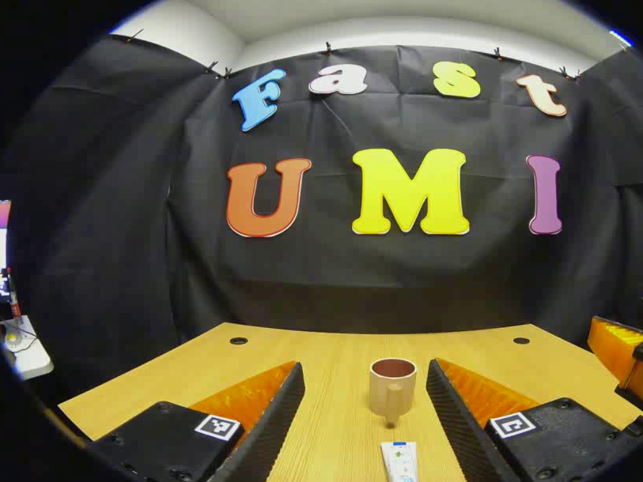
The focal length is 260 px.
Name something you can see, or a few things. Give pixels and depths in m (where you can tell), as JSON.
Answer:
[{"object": "cup", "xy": [392, 386], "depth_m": 0.273}, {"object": "toothpaste", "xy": [402, 472]}]

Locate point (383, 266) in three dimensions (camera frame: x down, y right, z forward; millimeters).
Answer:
(79, 170, 670)

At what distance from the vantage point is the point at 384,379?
291 millimetres

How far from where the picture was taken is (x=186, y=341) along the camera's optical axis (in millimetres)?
754

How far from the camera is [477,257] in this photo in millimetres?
614

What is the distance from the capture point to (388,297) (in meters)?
0.669

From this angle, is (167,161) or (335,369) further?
(167,161)

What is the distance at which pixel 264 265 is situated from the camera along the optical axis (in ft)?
2.429

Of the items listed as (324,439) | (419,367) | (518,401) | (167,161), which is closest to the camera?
(518,401)

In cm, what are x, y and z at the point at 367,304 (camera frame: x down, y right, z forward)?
(20.3, 12.6, 68.0)

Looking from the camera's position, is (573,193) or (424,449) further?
(573,193)

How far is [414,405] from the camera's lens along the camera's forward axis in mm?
312

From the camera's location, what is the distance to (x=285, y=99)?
0.799 meters

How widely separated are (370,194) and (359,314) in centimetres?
39.0

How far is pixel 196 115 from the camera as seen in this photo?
0.809 metres

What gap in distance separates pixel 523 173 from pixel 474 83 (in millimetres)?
468

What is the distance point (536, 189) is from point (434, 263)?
0.446m

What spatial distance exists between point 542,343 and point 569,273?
29.7cm
